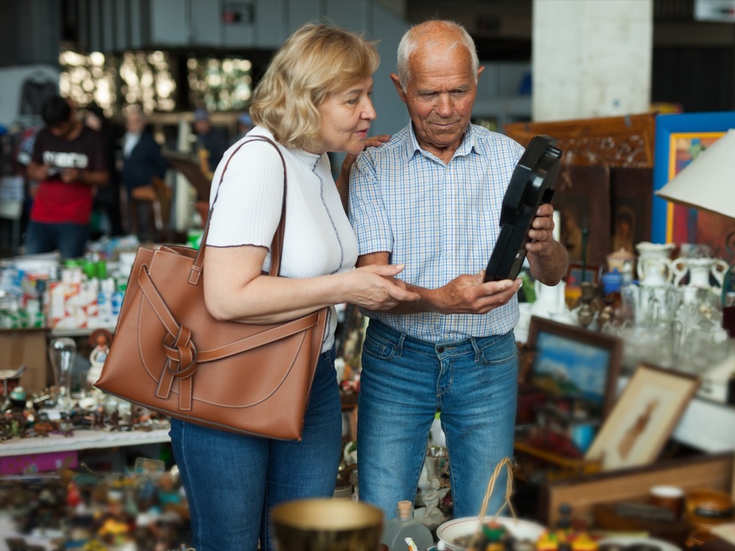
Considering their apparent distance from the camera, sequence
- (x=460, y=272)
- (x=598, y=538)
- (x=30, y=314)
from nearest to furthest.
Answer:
(x=598, y=538) → (x=460, y=272) → (x=30, y=314)

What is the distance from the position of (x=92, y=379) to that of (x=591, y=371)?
2651mm

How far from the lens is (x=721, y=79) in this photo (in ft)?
51.4

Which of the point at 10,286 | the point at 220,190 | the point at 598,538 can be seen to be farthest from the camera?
the point at 10,286

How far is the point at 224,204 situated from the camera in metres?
1.57

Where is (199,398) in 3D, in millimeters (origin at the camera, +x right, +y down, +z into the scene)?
(-312, 228, 1662)

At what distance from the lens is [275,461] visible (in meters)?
1.80

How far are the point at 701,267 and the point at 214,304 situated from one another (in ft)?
6.64

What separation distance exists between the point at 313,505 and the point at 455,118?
1.00 metres

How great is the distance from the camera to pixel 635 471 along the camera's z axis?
1161 millimetres

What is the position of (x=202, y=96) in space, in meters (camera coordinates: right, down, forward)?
(-2.04, -2.20, 11.07)

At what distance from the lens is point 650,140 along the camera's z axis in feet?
11.4

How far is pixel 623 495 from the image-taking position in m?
1.16

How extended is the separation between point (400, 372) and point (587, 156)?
6.67 feet

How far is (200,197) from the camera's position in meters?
5.60

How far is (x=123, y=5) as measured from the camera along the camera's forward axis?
1059 centimetres

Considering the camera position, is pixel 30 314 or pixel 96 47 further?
pixel 96 47

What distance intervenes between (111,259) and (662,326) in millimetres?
4319

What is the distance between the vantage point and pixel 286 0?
982 cm

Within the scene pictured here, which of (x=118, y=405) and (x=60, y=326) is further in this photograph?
(x=60, y=326)

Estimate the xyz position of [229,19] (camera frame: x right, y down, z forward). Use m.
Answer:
(-1.49, -2.77, 9.72)

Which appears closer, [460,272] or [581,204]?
[460,272]

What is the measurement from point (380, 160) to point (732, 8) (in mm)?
9584
